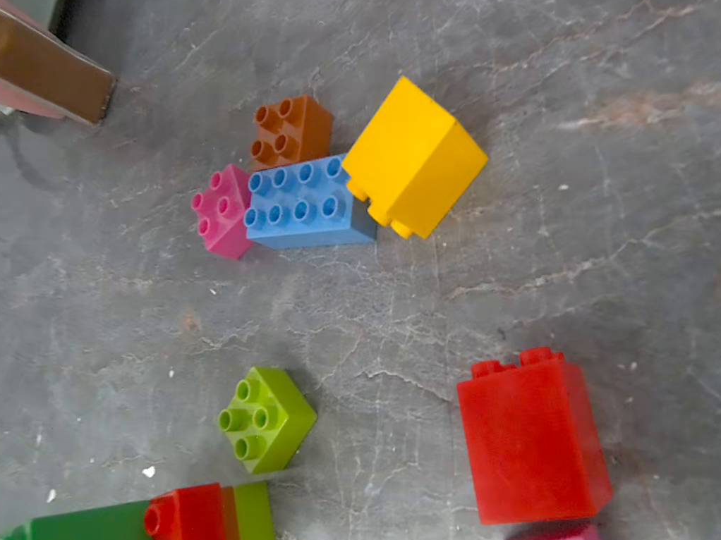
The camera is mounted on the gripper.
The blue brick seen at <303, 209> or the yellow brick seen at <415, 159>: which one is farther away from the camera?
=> blue brick
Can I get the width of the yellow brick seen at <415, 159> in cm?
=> 4.3
